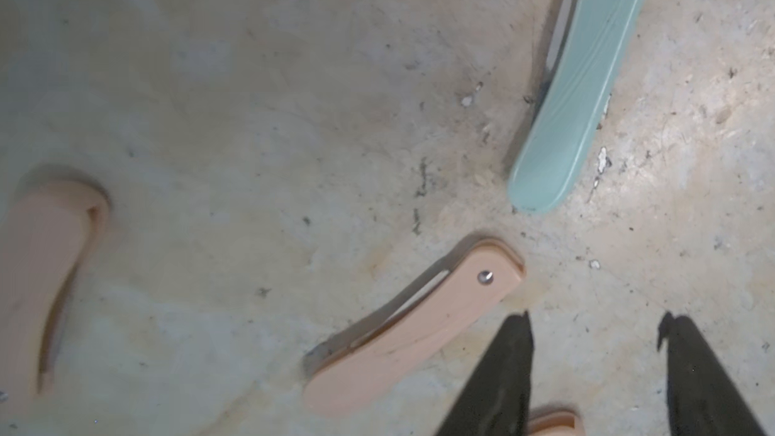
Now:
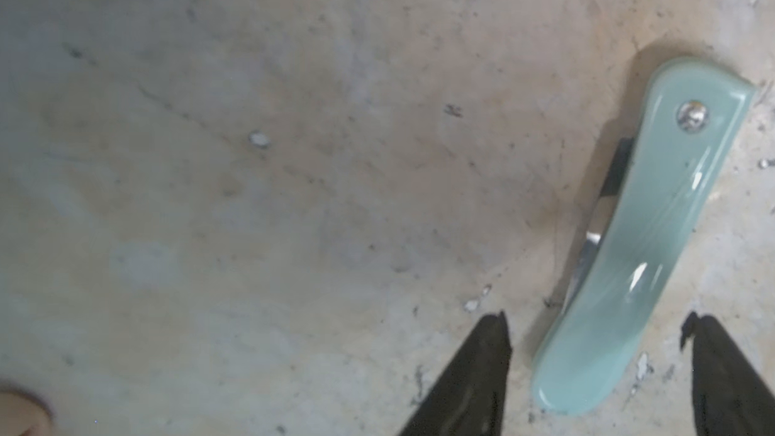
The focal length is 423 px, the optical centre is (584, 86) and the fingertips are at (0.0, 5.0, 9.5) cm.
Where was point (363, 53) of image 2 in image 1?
out of view
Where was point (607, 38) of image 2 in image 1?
out of view
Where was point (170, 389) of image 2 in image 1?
[215, 181]
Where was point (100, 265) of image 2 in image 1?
[165, 60]
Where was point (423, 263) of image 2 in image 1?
[428, 62]
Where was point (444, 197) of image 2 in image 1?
[446, 2]
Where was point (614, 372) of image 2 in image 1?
[574, 168]
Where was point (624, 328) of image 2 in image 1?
[581, 130]
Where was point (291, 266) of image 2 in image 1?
[323, 63]
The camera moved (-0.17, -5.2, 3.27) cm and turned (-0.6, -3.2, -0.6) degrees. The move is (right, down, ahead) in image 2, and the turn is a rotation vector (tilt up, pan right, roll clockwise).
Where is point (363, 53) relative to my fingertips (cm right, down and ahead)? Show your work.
Match in image 1: out of view, so can't triangulate
Depth by eye ~ 9.2 cm
Right of the camera = (x - centre x) * depth / focal length = (363 - 584) * 9.2 / 423 = -4.8 cm
Down from the camera = (y - centre y) * depth / focal length = (53 - 86) * 9.2 / 423 = -0.7 cm
From the fingertips = (right, down, depth) - fingertips = (-4.8, -0.7, 9.2) - (0.0, 5.0, 9.5) = (-4.8, -5.7, -0.3) cm
Is that point where the fingertips would close? no
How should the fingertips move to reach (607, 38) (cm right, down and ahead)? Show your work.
Match in image 1: out of view, so can't triangulate
Depth by eye ~ 9.3 cm
Right of the camera = (x - centre x) * depth / focal length = (607 - 584) * 9.3 / 423 = 0.5 cm
Down from the camera = (y - centre y) * depth / focal length = (38 - 86) * 9.3 / 423 = -1.1 cm
From the fingertips = (right, down, depth) - fingertips = (0.5, -1.1, 9.3) - (0.0, 5.0, 9.5) = (0.5, -6.1, -0.2) cm
Is that point where the fingertips would close? no
